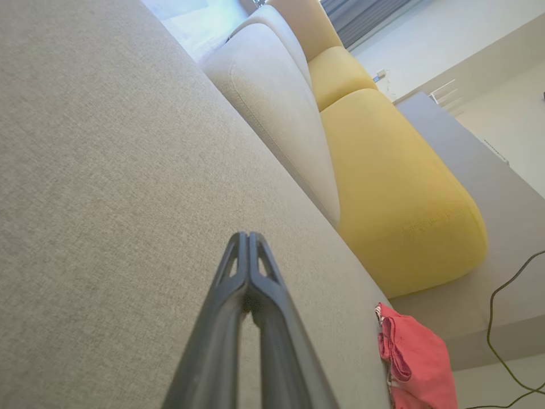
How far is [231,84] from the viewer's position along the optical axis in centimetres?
62.6

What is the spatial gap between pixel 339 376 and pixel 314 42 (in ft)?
9.42

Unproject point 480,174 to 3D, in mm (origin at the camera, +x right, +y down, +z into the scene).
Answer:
(816, -117, 1152)

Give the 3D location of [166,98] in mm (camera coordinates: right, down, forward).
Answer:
(-107, -108, 276)

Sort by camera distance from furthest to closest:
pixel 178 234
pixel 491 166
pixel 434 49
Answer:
pixel 434 49
pixel 491 166
pixel 178 234

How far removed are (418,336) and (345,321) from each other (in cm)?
20.0

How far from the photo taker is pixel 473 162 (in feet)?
3.98

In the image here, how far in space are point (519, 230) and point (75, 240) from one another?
116.1cm

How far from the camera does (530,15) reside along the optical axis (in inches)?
64.73

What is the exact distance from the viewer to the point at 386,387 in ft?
1.38

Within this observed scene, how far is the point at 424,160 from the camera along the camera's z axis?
38.19 inches

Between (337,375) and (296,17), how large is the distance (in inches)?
115.02

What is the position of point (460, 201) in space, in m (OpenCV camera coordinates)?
(0.515, -0.006, 0.801)

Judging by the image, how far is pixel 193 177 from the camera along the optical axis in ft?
0.82

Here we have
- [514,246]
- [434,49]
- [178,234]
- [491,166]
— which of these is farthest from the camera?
[434,49]

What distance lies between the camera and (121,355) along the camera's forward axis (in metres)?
0.14

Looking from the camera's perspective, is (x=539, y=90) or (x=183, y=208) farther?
(x=539, y=90)

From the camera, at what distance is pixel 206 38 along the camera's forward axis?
1659 millimetres

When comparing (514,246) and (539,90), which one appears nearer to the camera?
(514,246)

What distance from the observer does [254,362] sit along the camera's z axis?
21.4 cm

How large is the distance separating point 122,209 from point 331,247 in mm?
380

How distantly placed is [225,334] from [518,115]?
2.05 m
